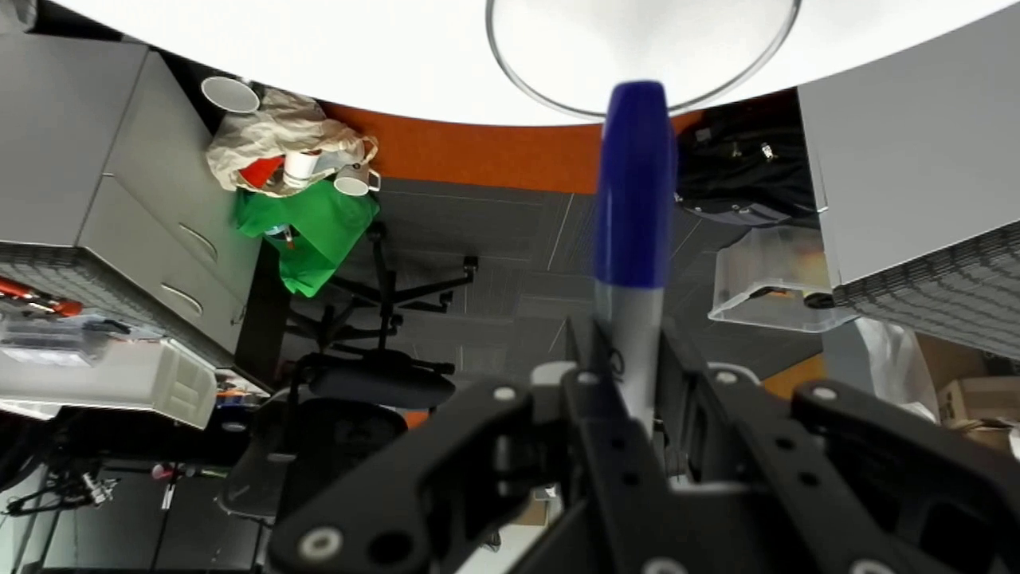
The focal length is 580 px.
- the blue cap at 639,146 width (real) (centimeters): 2
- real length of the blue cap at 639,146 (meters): 0.05
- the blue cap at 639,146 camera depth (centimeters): 13
